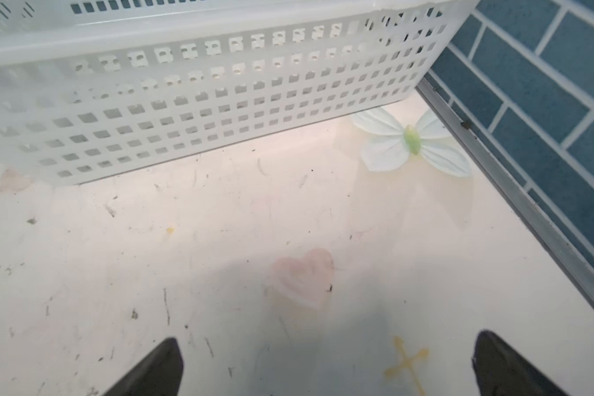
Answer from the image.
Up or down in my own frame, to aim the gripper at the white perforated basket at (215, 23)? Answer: Up.
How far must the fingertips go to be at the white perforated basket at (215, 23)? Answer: 119 millimetres.
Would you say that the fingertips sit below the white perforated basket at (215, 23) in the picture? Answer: Yes.
